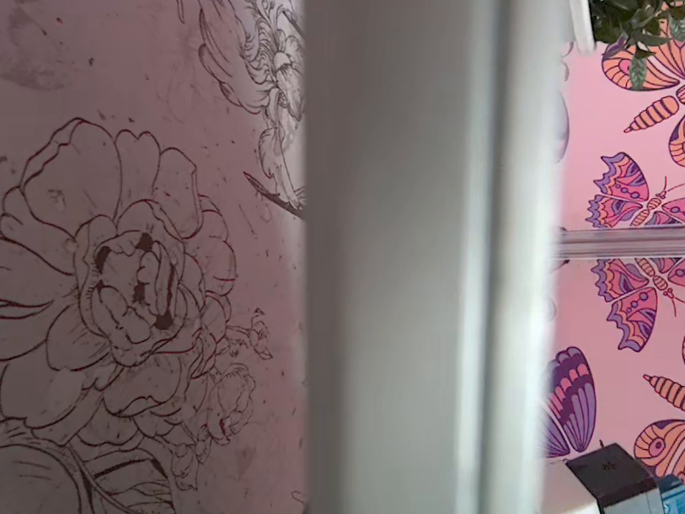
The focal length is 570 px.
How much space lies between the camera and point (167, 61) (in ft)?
0.718

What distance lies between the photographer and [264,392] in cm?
26.6

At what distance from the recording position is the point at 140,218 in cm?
20.7

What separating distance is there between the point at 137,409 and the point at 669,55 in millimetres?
650

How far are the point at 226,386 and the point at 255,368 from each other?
0.77 inches

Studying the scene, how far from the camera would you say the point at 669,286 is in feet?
2.712

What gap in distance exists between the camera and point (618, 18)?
35.7 cm

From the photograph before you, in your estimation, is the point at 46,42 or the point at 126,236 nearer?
the point at 46,42

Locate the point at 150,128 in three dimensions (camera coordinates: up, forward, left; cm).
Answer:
(4.5, 21.1, 7.0)

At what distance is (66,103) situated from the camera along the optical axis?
0.182 meters

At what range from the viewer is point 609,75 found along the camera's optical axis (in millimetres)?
646

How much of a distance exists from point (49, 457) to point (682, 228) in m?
0.890

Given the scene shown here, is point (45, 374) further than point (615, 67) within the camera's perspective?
No

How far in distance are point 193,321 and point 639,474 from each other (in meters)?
0.181

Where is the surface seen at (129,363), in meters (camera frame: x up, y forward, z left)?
(-0.033, 0.203, 0.072)

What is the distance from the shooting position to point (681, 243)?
0.826m

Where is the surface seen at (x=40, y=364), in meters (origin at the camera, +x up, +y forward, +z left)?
(-0.028, 0.176, 0.087)

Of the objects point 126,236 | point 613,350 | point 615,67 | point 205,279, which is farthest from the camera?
point 613,350

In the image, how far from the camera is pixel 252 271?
0.858 ft

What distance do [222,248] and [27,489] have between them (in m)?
0.103

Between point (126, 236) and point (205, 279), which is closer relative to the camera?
point (126, 236)

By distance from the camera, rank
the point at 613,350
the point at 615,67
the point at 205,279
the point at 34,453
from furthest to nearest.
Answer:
1. the point at 613,350
2. the point at 615,67
3. the point at 205,279
4. the point at 34,453
